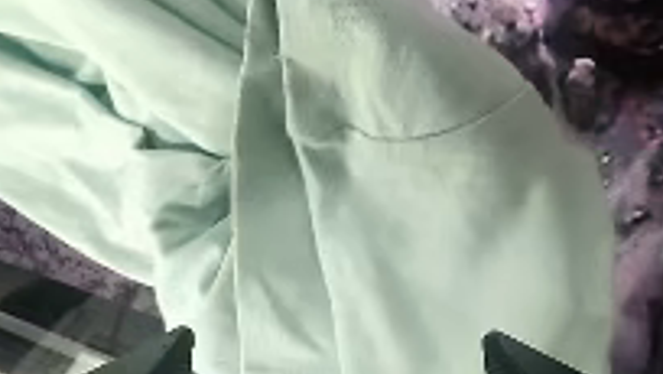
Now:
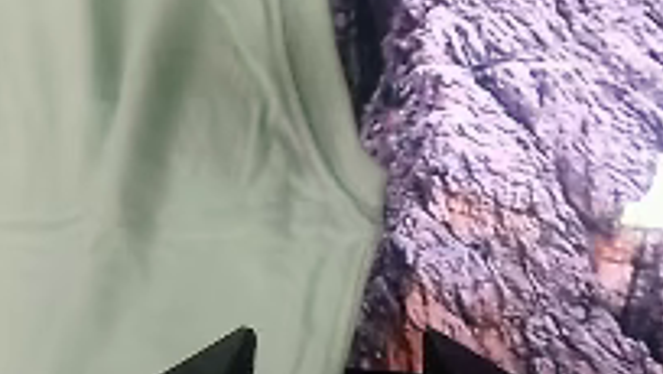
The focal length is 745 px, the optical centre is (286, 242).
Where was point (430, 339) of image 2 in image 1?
on the gripper
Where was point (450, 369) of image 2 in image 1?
on the gripper
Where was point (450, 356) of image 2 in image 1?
on the gripper
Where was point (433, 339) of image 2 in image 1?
on the gripper
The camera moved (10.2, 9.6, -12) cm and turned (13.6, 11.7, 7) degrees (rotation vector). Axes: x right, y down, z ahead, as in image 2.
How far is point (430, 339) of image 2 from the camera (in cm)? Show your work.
In image 1: it moves with the camera, so can't triangulate
Estimated depth ≈ 15.9 cm
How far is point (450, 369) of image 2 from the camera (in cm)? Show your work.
In image 1: it moves with the camera, so can't triangulate
Estimated depth ≈ 14.2 cm
